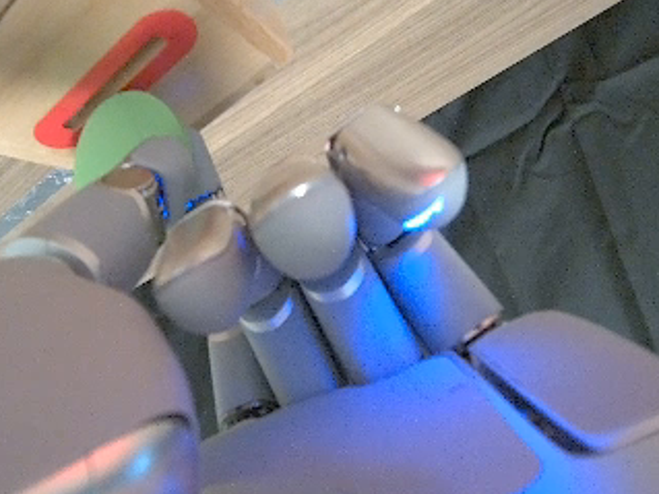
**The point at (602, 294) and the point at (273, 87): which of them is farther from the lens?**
point at (602, 294)

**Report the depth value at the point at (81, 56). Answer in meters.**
0.129

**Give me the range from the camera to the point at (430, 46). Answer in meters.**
0.385

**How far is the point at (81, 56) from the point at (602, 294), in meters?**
0.486

